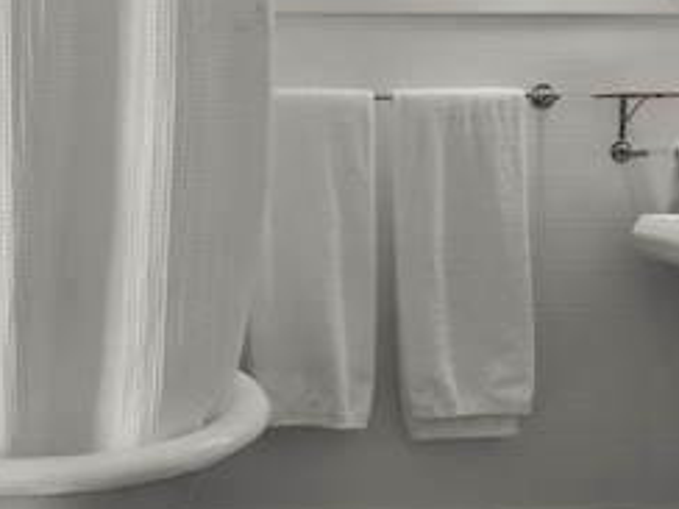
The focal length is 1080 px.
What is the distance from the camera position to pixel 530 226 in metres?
2.36

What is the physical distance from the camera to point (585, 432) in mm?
2409

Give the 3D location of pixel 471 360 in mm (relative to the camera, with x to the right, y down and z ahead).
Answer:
(263, 214, 2283)

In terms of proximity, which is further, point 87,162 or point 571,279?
point 571,279

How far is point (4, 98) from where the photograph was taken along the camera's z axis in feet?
3.43

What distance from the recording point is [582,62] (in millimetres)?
2351

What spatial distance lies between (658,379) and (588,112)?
0.58m

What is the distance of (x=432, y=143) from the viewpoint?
2.22 metres

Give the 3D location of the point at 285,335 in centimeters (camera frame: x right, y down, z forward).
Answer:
(-11, 16, 219)

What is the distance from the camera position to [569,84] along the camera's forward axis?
235 centimetres

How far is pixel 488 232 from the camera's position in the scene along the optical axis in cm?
225

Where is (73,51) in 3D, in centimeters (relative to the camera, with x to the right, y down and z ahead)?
(-27, -21, 108)

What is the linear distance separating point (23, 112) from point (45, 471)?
1.18 ft

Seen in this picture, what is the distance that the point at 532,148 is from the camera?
235 cm

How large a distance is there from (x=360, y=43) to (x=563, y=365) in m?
0.81

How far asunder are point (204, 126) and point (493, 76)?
4.28ft

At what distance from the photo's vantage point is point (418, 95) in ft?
7.26

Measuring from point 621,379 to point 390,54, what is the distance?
0.85 meters

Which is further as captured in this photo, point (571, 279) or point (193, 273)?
point (571, 279)

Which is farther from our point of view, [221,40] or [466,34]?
[466,34]

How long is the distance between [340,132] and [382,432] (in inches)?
25.6
